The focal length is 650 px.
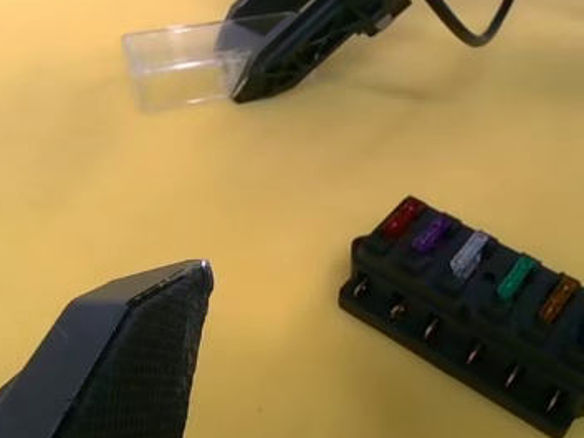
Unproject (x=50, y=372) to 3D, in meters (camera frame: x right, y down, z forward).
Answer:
(-0.024, 0.015, 0.068)

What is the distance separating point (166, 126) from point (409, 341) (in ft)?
0.567

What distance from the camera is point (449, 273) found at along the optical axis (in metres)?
0.222

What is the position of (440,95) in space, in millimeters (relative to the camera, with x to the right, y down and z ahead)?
(81, -67, 346)

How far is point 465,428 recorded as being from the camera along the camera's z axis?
21.4 centimetres

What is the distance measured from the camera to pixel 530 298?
21.3 centimetres

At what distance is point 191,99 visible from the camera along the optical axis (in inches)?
13.42

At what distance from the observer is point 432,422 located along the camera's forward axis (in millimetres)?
217

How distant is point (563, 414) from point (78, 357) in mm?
178

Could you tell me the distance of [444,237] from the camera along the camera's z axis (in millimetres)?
235

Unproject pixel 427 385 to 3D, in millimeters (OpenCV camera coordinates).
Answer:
(49, 60, 228)

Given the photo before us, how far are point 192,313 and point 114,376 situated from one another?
27 millimetres

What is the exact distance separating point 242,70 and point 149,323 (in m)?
0.268

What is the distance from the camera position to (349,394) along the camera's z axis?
0.746 ft

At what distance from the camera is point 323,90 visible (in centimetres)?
35.1

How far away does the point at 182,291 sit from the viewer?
3.67 inches
